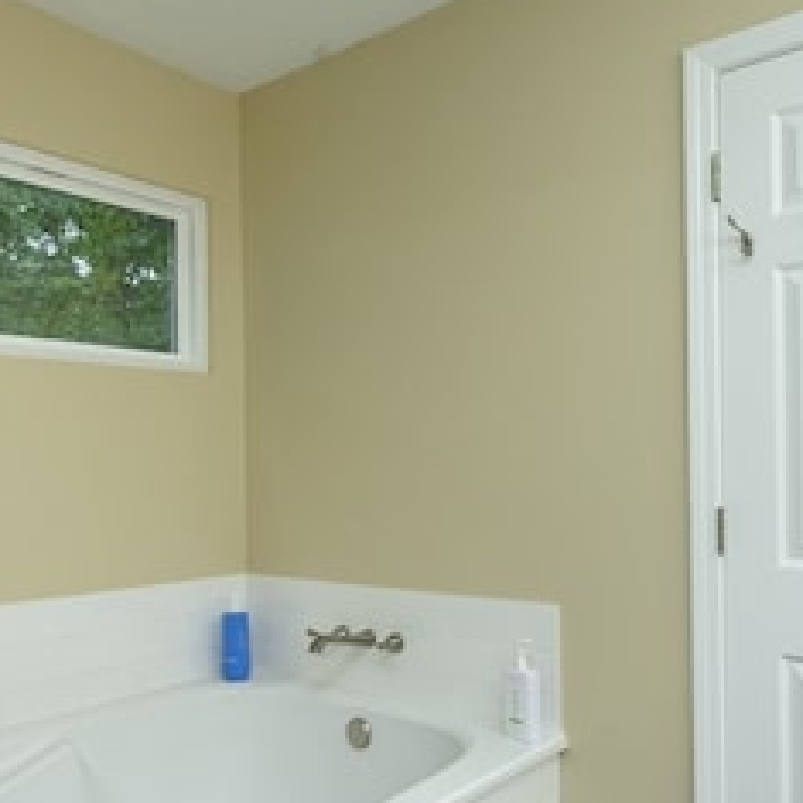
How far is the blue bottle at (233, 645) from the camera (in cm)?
251.8
